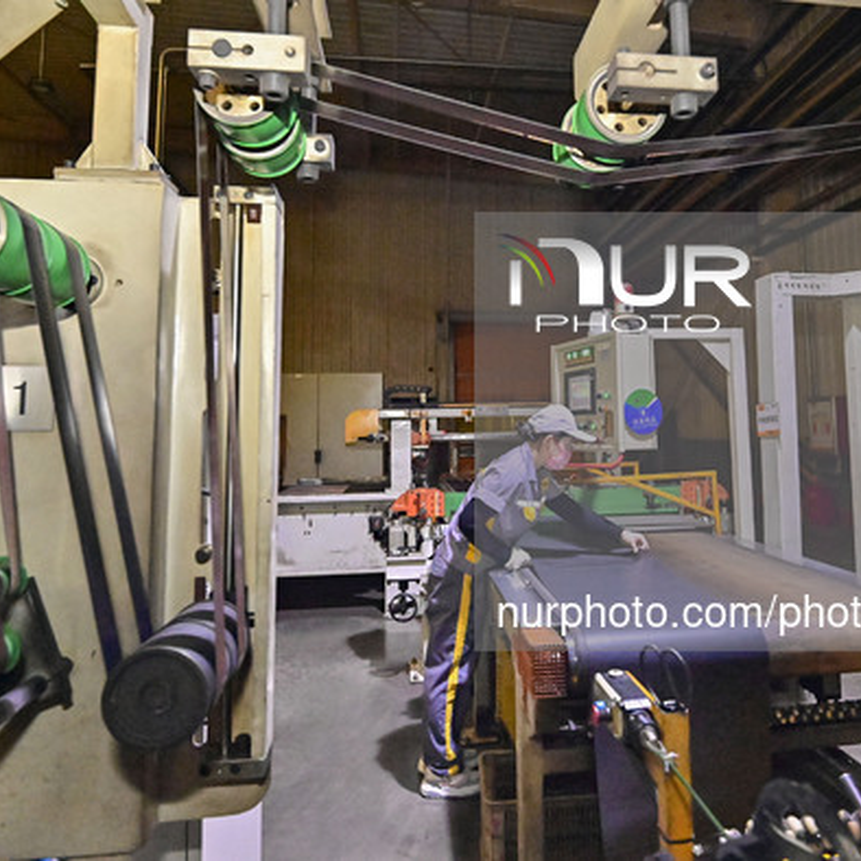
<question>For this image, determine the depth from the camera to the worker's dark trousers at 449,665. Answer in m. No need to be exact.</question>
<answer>3.0 metres</answer>
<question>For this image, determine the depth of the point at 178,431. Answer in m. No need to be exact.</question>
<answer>1.3 metres</answer>
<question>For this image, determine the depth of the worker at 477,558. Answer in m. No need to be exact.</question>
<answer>3.0 metres</answer>
